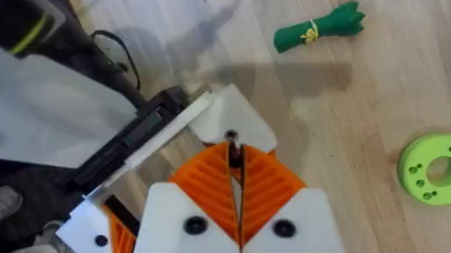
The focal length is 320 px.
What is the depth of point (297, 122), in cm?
39.7
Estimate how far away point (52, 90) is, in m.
0.160
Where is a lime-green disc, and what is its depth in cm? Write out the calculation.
Pixel: (439, 191)
Opposite edges: (439, 134), (439, 205)
Size in pixels = 205 - 134 = 71 px
Actual size ≈ 8.7 cm
Depth = focal length * actual size / size in pixels = 320 * 8.7 / 71 = 39.2 cm
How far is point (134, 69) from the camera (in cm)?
39.0
